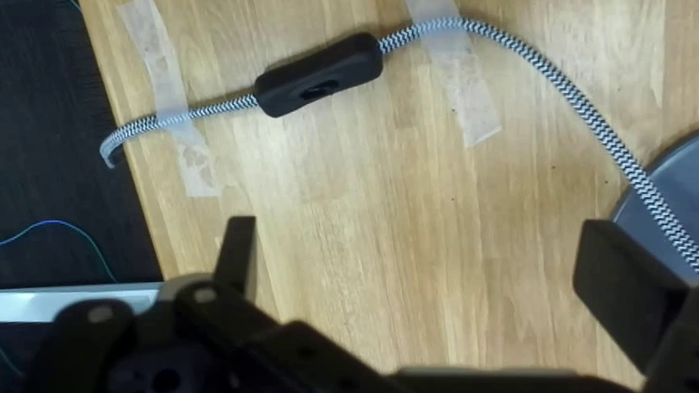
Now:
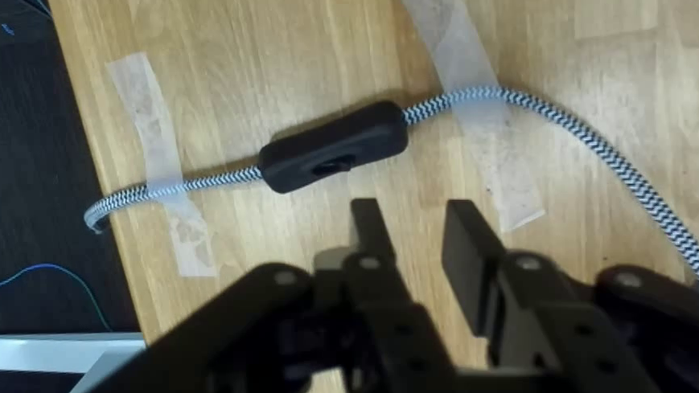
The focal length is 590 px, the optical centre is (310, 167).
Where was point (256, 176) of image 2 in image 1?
[252, 103]
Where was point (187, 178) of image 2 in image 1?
[191, 107]
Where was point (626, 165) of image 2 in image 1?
[569, 84]
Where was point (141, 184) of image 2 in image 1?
[152, 115]
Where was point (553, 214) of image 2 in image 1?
[509, 130]
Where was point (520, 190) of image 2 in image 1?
[480, 110]
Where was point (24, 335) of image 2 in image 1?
[34, 288]
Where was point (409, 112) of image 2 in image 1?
[383, 42]
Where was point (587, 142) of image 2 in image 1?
[534, 63]
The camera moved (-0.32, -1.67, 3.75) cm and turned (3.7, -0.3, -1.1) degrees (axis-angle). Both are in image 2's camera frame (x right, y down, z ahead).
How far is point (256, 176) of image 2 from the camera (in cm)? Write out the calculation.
Same point in image 1: (252, 103)
Lens distortion: small
With the camera's turn undone = (252, 103) rotated by (-3.7, 0.3, 1.1) degrees = (256, 140)
Shift in y = 140 - 176 = -36 px
Pixels from centre = 140 - 167 = -27 px
Depth = (focal length * move down - pixels from centre * move ahead) / shift = (590 * (-1.67) - (-27) * 3.75) / (-36) = (-985.3 - (-101.25)) / (-36) = -884.05 / (-36) = 24.6 cm
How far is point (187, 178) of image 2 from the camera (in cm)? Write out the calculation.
Same point in image 1: (191, 107)
Lens distortion: small
With the camera's turn undone = (191, 107) rotated by (-3.7, 0.3, 1.1) degrees = (196, 143)
Shift in y = 143 - 178 = -35 px
Pixels from centre = 143 - 167 = -24 px
Depth = (focal length * move down - pixels from centre * move ahead) / shift = (590 * (-1.67) - (-24) * 3.75) / (-35) = (-985.3 - (-90)) / (-35) = -895.3 / (-35) = 25.6 cm
